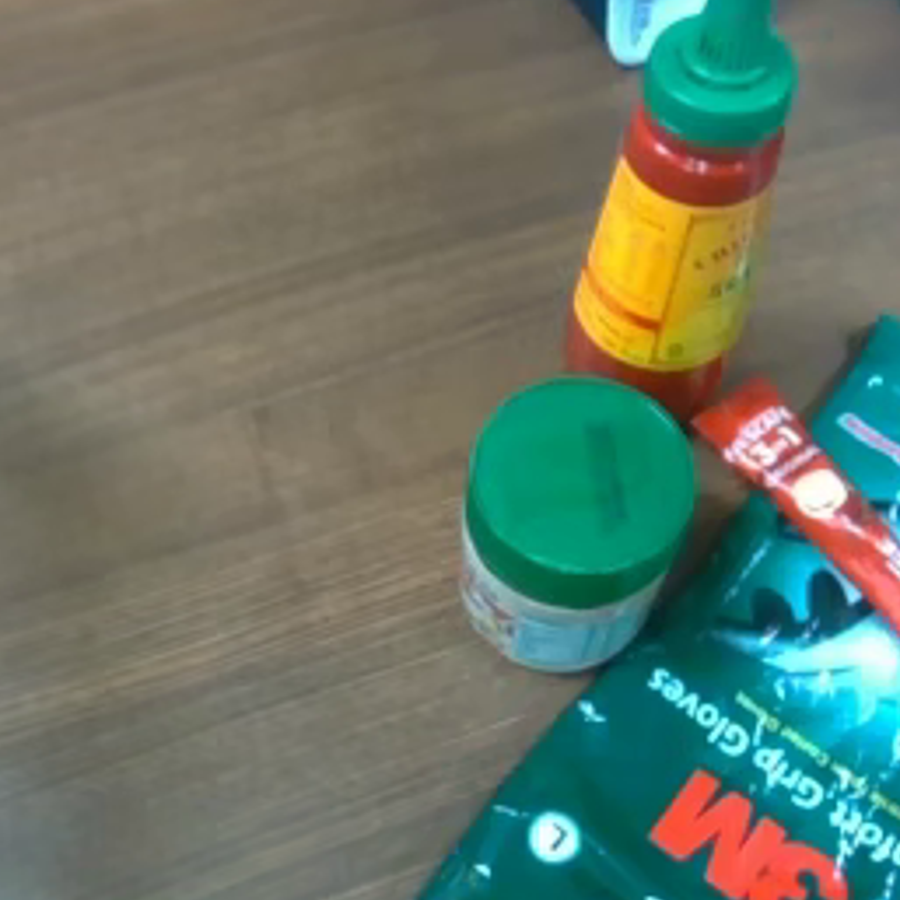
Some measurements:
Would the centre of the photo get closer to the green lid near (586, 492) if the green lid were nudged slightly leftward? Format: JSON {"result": "yes"}
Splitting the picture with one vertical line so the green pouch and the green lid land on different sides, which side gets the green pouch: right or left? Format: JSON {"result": "right"}
